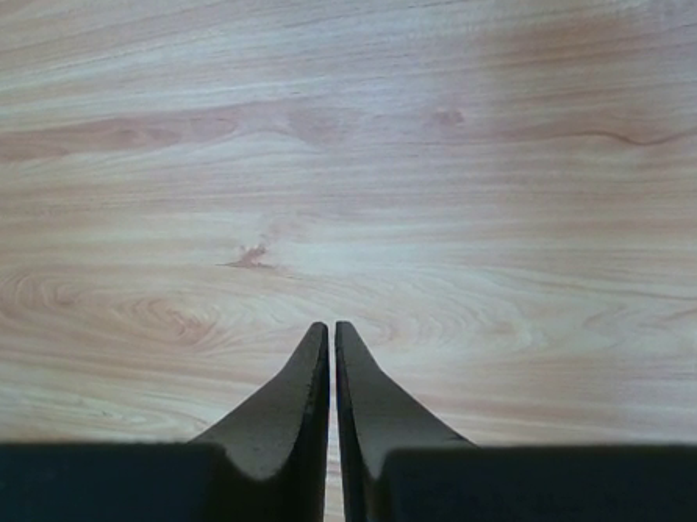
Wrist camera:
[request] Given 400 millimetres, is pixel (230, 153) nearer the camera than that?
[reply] Yep
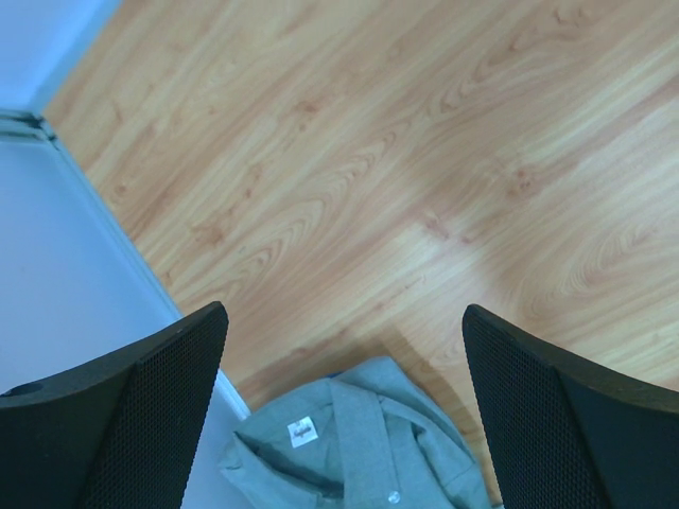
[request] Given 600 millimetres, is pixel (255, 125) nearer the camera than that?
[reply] Yep
